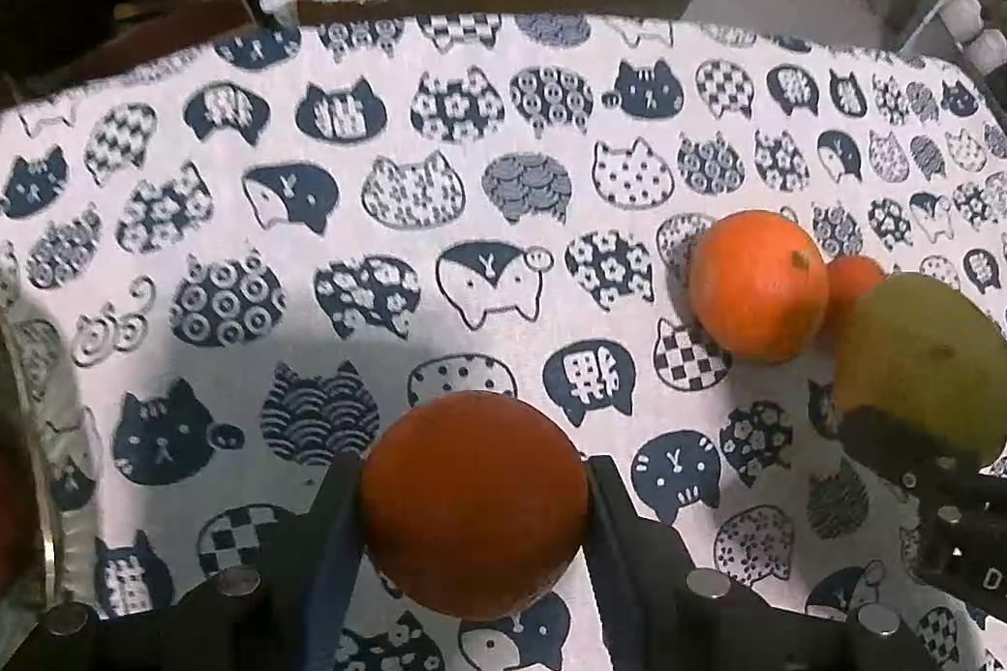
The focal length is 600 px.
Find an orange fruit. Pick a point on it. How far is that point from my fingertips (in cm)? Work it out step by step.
Where the fingertips would meet: pixel (467, 470), depth: about 13.1 cm
Orange fruit: pixel (474, 499), depth: about 9.3 cm
Forward = object depth - fingertip depth = 9.3 - 13.1 = -3.8 cm
Right of the fingertips: about 0.1 cm
Down from the fingertips: about -0.5 cm
Distance = sqrt(forward^2 + right^2 + down^2) = sqrt((-3.8)^2 + 0.1^2 + (-0.5)^2) = 3.8 cm
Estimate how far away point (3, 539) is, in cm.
14.1
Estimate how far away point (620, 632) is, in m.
0.079
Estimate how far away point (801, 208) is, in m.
0.280
